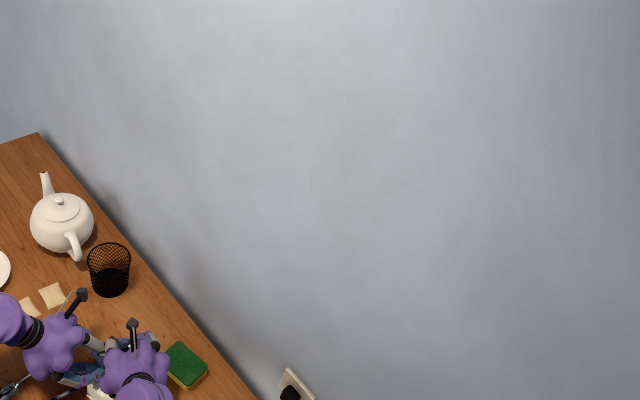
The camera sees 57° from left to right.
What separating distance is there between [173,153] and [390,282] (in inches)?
21.20

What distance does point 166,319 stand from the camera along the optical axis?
1382 millimetres

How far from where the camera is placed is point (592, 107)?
518 mm

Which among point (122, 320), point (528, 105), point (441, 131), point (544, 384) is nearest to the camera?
point (528, 105)

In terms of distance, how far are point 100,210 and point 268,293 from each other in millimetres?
670

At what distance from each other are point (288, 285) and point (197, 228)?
275 mm

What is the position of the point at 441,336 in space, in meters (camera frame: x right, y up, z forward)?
(0.163, -0.183, 0.790)

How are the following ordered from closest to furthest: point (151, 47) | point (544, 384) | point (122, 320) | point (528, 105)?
point (528, 105) → point (544, 384) → point (151, 47) → point (122, 320)

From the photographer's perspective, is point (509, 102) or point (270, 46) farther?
point (270, 46)

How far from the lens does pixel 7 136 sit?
77.84 inches

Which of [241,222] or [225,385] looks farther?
[225,385]

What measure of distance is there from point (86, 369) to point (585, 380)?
998mm

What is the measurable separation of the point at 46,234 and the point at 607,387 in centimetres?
118.7

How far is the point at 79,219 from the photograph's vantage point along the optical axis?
4.524ft

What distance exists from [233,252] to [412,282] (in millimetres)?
448

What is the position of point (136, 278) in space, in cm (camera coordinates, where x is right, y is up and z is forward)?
(-44.6, -19.1, 143.5)

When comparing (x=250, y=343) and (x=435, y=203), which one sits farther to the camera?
(x=250, y=343)

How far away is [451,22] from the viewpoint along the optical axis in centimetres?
58.5

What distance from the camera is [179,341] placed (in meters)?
1.319

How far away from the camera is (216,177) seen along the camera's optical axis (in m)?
1.057

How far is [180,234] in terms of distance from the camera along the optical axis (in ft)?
4.184

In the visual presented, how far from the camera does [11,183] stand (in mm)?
1532

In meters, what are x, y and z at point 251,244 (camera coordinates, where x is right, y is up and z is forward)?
(-0.124, -0.080, 1.065)
